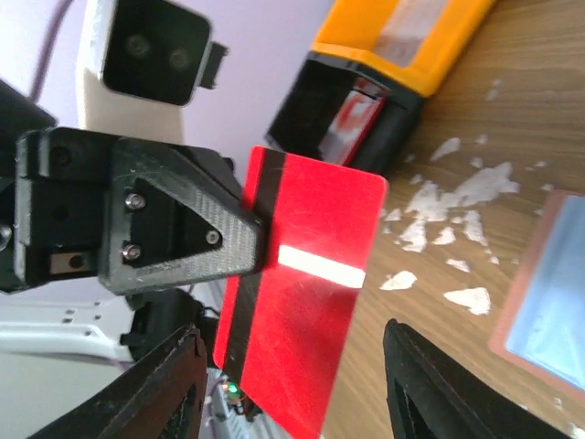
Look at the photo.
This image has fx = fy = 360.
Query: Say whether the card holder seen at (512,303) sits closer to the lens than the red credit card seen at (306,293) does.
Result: Nope.
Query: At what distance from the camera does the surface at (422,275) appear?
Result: The camera is separated from the surface at (422,275) by 28.2 cm.
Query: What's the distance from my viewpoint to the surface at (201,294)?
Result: Looking through the camera, the surface at (201,294) is about 64.2 cm away.
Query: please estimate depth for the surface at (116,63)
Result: The surface at (116,63) is at a depth of 14.2 cm.
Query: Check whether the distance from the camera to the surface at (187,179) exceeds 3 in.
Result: Yep.
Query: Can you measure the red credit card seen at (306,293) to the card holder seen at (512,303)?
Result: The red credit card seen at (306,293) and the card holder seen at (512,303) are 16.7 cm apart.
